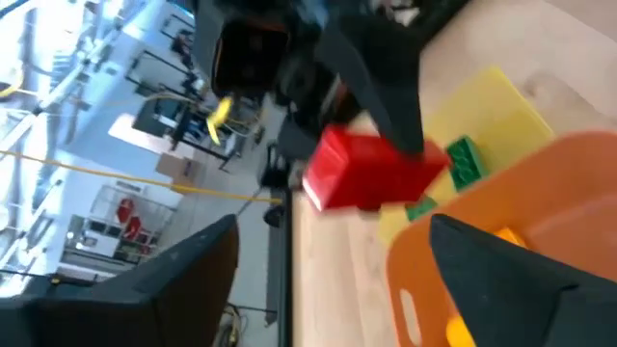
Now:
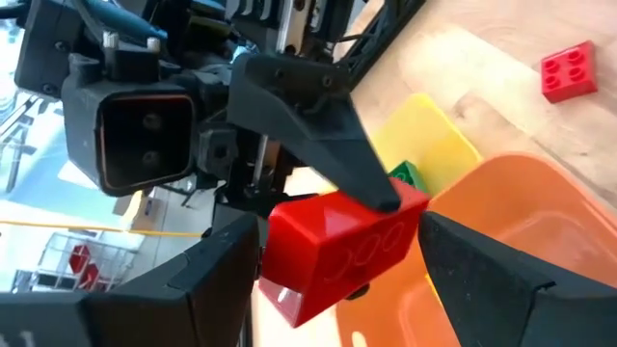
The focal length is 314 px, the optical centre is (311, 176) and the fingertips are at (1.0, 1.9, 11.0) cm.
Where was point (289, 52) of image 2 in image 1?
[380, 13]
